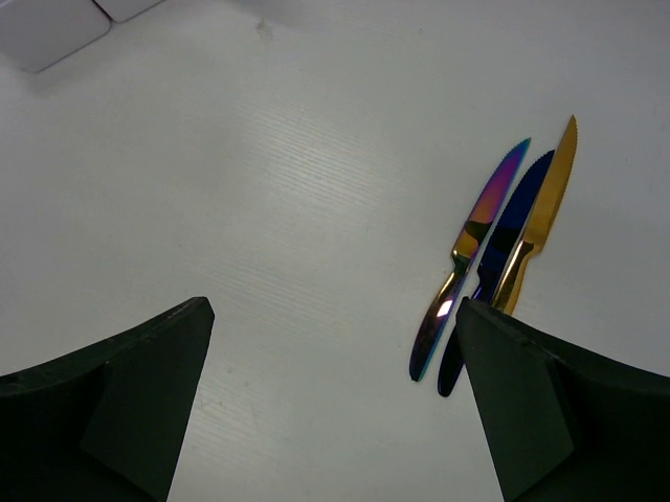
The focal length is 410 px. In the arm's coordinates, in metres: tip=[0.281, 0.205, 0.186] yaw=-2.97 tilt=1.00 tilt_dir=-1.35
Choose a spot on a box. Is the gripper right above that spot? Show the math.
Box: at (52, 26)
Where the gripper would land: (355, 308)
Offset right in the image ≈ -0.256 m
Offset up in the image ≈ 0.243 m
Image right, in the arm's axes = (cos(yaw), sin(yaw)) = (cos(-2.97), sin(-2.97)) = (-0.985, -0.171)
Image up, in the arm's axes = (-sin(yaw), cos(yaw)) = (0.171, -0.985)
Move = offset right × image right + offset up × image up = -0.256 × (-0.985, -0.171) + 0.243 × (0.171, -0.985) = (0.294, -0.196) m
New position = tip + move = (0.281, 0.205) + (0.294, -0.196) = (0.575, 0.009) m
Distance to move = √(0.294² + (-0.196)²) = 0.353 m
Lined up (within 0.02 m)? 0.353 ≥ 0.02, so no
